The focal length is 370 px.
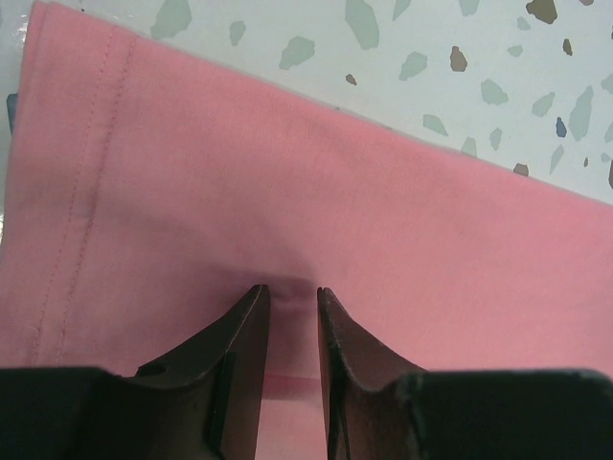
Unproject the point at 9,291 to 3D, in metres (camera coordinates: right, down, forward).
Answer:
(-0.099, 0.019, 0.120)

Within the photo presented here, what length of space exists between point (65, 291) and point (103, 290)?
0.038 ft

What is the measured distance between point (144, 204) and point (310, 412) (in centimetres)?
11.7

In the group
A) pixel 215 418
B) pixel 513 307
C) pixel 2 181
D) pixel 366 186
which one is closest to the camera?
pixel 215 418

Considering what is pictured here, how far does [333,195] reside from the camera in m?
0.154

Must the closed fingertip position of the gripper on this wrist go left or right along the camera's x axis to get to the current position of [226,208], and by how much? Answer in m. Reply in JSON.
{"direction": "left", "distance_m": 0.024}

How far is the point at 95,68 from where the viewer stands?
0.385 feet

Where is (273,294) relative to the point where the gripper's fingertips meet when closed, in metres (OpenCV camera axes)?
(-0.008, 0.001, 0.006)

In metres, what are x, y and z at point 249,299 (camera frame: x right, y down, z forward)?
(-0.021, 0.022, 0.125)

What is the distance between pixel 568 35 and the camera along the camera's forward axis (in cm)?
17.9

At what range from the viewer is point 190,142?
130 mm

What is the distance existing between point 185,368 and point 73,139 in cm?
9.1

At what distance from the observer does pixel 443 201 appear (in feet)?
0.571

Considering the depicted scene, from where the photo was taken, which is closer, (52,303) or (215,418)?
(215,418)

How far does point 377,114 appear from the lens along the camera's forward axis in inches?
6.05

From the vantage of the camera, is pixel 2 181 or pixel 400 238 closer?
pixel 2 181

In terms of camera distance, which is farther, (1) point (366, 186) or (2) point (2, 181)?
(1) point (366, 186)

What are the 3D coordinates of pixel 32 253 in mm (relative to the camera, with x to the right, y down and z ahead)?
(-92, 7, 122)

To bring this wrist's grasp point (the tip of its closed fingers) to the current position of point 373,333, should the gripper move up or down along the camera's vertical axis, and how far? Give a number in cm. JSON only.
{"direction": "down", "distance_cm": 2.3}

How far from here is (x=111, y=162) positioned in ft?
0.405

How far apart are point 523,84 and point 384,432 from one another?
0.186 m

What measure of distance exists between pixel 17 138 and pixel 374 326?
0.153 meters

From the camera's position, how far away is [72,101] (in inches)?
4.63

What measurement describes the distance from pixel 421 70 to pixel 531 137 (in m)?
0.072

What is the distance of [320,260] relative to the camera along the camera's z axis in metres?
0.158

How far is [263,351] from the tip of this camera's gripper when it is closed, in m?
0.025

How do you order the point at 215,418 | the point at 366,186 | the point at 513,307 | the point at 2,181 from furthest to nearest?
the point at 513,307 > the point at 366,186 > the point at 2,181 > the point at 215,418
